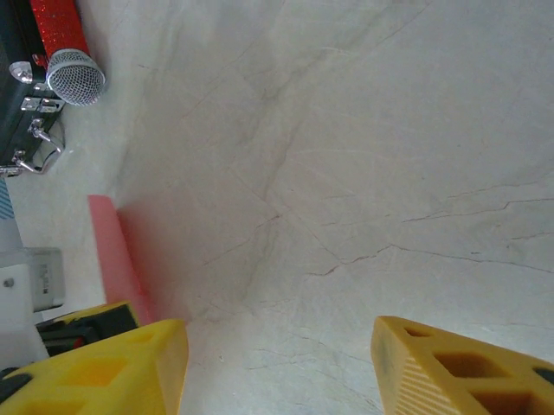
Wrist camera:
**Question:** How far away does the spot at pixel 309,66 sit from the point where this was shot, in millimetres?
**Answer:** 210

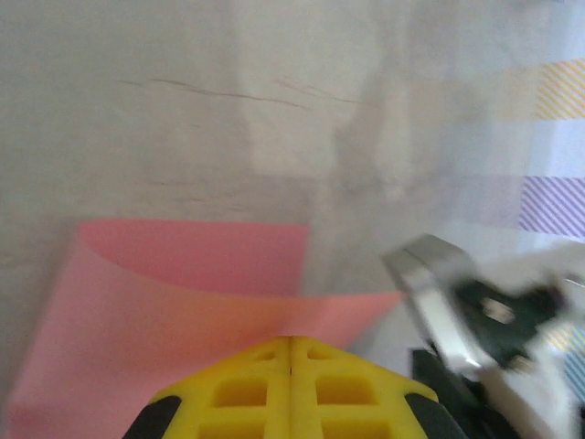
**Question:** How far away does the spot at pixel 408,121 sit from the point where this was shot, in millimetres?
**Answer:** 203

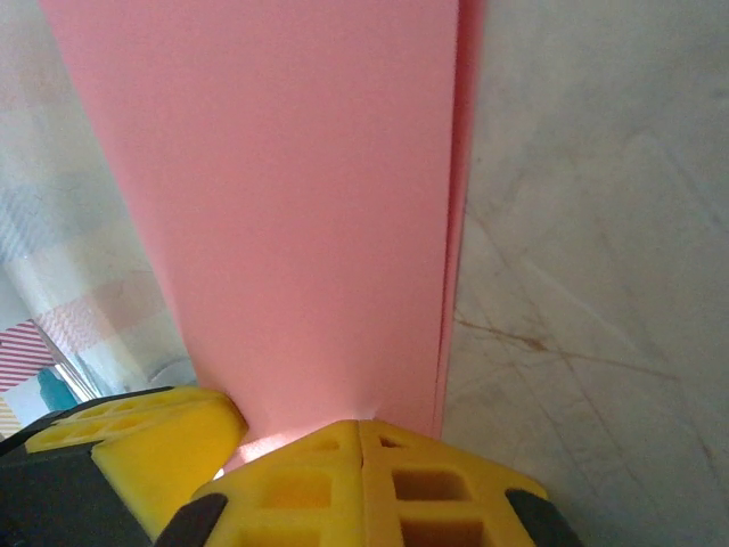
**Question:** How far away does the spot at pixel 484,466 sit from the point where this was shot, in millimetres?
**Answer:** 69

